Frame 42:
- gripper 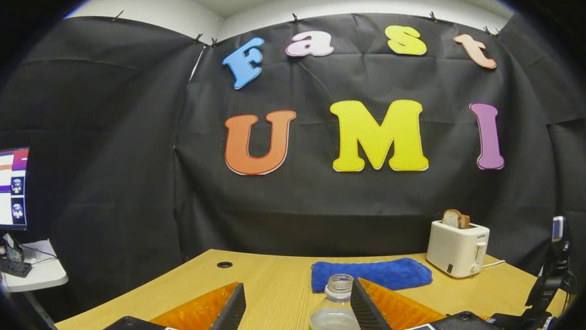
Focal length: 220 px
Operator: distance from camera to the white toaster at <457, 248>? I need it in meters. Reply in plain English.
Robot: Estimated at 0.393 meters.
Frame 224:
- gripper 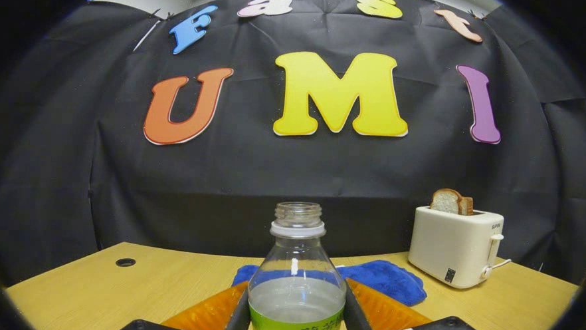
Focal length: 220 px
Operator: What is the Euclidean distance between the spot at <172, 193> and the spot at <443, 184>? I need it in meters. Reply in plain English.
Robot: Roughly 0.718 meters in a straight line.
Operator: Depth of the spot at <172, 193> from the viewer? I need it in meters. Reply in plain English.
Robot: It's 0.497 meters away.
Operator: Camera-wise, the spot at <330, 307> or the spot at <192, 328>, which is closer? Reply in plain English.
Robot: It's the spot at <192, 328>.
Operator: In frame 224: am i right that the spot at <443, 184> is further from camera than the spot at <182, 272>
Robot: Yes
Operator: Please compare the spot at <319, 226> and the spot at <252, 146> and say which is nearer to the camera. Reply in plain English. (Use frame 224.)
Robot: The spot at <319, 226> is closer.
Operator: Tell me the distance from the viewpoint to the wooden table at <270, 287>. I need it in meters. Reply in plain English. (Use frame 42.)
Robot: That's 0.441 meters.
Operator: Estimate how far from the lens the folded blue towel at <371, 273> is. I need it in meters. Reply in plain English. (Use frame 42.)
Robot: Approximately 0.458 meters.
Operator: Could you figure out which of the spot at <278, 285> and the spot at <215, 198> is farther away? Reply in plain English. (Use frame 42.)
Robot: I'd go with the spot at <215, 198>.
